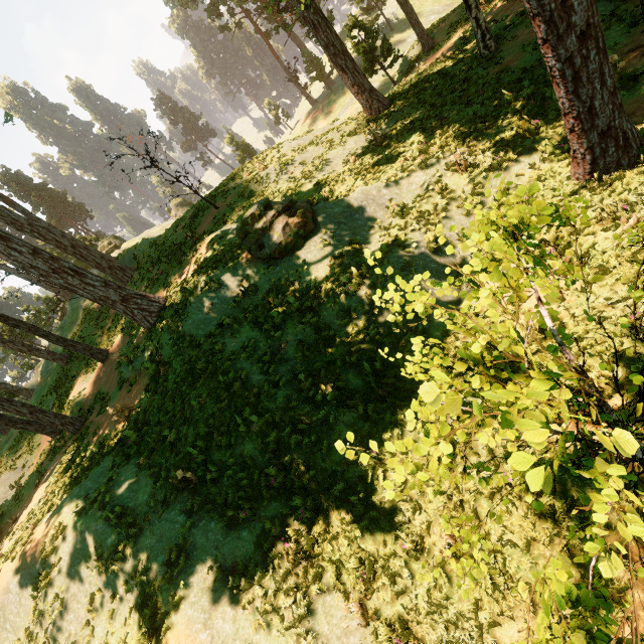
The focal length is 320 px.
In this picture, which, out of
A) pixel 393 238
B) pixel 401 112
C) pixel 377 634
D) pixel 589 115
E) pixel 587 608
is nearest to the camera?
pixel 587 608

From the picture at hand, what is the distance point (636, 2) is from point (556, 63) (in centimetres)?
906

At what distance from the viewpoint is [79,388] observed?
68.6 feet

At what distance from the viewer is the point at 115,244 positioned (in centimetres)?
4453

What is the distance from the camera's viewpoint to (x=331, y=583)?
20.7ft

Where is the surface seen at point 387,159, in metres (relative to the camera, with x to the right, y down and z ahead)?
(2.70, -6.66, 13.20)

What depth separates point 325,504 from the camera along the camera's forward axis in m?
7.10

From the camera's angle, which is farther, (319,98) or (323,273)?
(319,98)

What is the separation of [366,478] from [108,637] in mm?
7730

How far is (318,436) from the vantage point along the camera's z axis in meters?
7.66

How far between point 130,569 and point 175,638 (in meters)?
2.31

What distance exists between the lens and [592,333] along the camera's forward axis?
20.8ft

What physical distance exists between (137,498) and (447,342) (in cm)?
977

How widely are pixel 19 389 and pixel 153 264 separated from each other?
24.4 m

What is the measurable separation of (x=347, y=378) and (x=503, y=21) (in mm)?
18369

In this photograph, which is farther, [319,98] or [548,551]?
[319,98]

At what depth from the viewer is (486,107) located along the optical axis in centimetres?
1172

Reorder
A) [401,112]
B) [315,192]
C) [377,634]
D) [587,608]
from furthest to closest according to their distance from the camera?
[401,112]
[315,192]
[377,634]
[587,608]

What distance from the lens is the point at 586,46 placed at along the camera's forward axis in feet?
19.8

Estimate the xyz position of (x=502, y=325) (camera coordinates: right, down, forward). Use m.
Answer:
(1.19, 0.02, 2.12)

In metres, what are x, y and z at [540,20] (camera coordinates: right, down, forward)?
(4.03, -5.54, 5.92)

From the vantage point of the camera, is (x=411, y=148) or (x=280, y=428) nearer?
(x=280, y=428)

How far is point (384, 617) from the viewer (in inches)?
228
